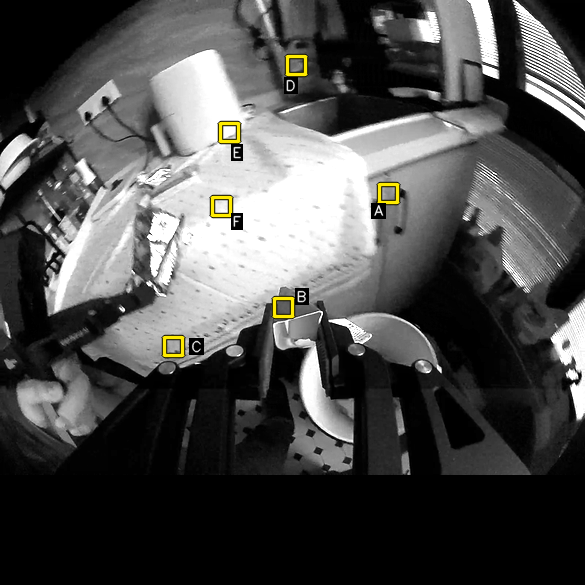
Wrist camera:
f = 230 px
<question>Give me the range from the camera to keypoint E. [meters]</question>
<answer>0.502 m</answer>
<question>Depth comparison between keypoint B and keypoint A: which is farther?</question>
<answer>keypoint A</answer>
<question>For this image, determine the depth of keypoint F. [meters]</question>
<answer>0.305 m</answer>
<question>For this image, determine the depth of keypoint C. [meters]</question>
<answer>0.421 m</answer>
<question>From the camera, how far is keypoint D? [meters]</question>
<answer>0.553 m</answer>
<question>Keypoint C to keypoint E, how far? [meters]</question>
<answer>0.536 m</answer>
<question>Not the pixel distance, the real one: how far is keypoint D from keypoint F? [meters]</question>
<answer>0.608 m</answer>
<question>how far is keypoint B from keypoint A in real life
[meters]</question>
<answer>0.338 m</answer>
